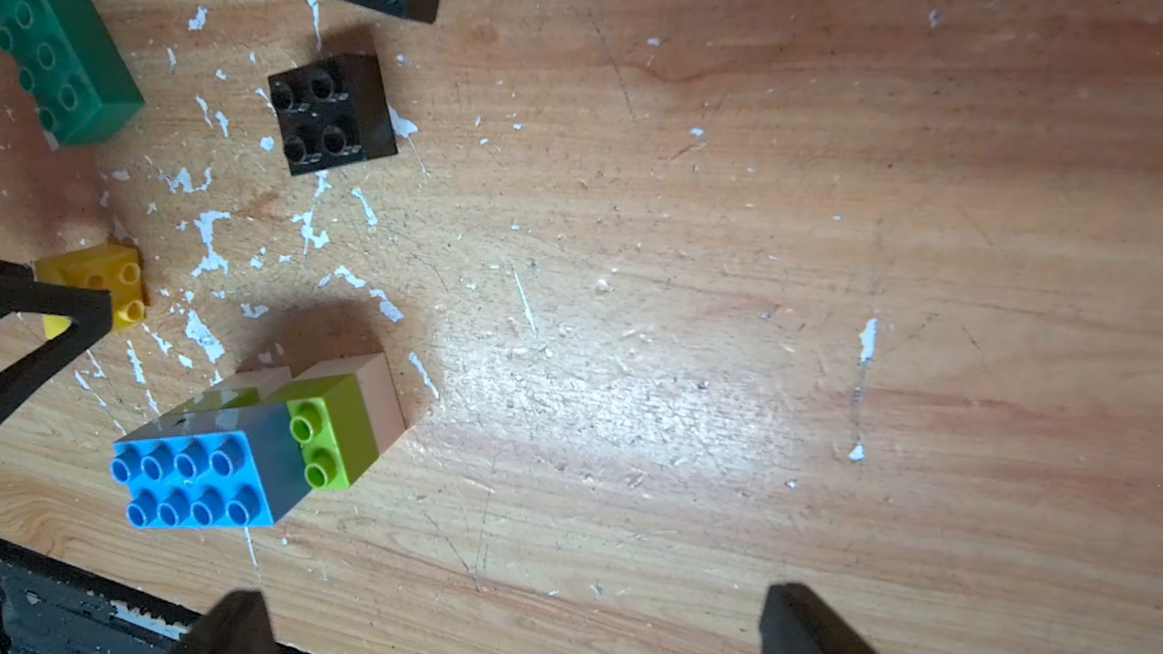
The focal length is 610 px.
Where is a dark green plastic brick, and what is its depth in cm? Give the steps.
Pixel: (51, 32)
Edge pixels: (18, 66), (101, 20)
Size in pixels = sqrt((101 - 18)^2 + (66 - 20)^2) = 95 px
Real size: about 3.6 cm
Distance = focal length * real size / size in pixels = 610 * 3.6 / 95 = 23.1 cm
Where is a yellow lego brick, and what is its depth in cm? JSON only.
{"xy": [93, 268], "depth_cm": 25.8}
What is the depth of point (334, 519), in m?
0.27
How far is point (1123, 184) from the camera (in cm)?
14.9
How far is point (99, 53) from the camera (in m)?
0.24
